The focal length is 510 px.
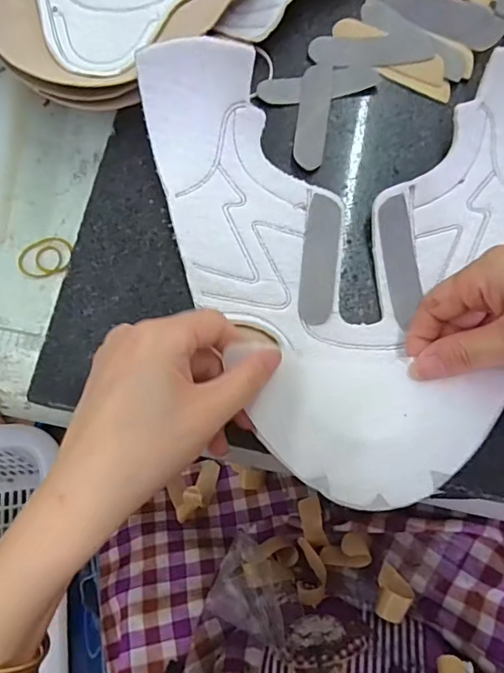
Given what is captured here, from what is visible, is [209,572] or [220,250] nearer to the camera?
[220,250]

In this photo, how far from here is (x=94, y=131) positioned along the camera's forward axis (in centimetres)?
35.9

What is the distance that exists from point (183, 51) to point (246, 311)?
0.503 ft

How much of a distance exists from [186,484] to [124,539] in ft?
0.25

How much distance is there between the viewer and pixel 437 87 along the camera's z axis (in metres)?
0.35

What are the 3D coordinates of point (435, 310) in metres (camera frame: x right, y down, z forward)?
(0.096, -0.013, 0.263)

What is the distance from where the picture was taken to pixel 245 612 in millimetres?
391

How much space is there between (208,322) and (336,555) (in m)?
0.27

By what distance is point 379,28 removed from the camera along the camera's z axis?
351 millimetres

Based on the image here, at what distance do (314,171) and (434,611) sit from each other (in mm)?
330

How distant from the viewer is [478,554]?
370mm

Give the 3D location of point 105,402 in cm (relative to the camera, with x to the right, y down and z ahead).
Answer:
(-6.0, 2.7, 20.9)

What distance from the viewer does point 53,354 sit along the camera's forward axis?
0.29 m

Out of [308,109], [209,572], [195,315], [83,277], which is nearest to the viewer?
[195,315]

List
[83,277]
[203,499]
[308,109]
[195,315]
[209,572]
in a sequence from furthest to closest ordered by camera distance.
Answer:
[203,499], [209,572], [308,109], [83,277], [195,315]

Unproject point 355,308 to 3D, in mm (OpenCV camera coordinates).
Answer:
(62, -17, 304)

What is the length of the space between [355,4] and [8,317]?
31.6 centimetres

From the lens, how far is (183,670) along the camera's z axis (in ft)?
1.27

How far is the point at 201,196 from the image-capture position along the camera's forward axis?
31.6 cm

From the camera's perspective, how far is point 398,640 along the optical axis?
36.5 cm

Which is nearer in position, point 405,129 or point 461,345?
point 461,345

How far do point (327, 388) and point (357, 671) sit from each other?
0.735 feet

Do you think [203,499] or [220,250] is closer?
[220,250]
